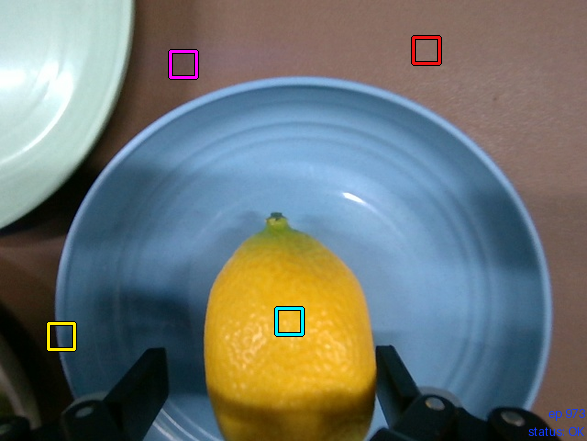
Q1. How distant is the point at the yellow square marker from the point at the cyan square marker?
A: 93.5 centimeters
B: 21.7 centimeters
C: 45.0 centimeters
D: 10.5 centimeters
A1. D: 10.5 centimeters

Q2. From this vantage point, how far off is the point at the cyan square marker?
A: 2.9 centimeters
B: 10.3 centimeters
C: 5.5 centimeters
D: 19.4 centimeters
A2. B: 10.3 centimeters

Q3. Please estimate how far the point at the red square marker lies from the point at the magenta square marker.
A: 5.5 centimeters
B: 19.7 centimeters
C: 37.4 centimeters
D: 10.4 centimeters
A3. D: 10.4 centimeters

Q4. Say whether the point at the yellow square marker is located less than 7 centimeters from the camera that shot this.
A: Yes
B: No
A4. B: No

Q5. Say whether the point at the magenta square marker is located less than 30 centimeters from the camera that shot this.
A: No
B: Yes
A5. B: Yes

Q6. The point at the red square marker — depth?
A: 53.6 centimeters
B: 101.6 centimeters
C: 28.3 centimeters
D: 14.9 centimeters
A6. D: 14.9 centimeters

